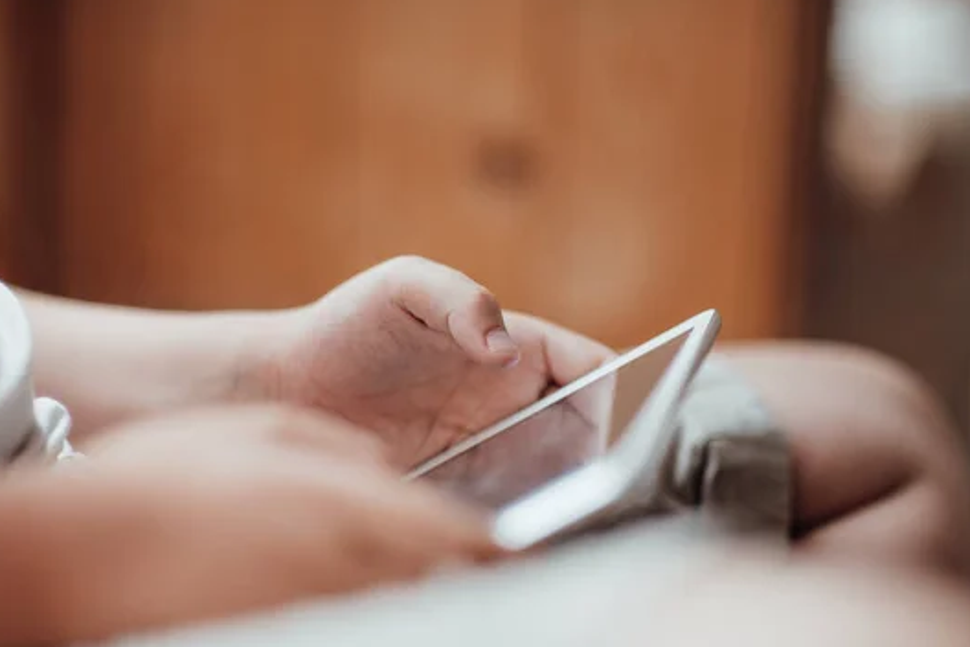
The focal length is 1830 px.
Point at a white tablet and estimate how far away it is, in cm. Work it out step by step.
Position in the image: (581, 443)
Endpoints: (485, 506), (717, 329)
Apparent size = √((717 − 485)² + (506 − 329)²) = 292 px
Physical size ≈ 12.5 cm
Depth = focal length × physical size ÷ apparent size = 1830 × 12.5 ÷ 292 = 78.3 cm
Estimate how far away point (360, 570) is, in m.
0.659
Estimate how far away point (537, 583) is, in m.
0.665
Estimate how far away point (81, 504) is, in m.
0.664
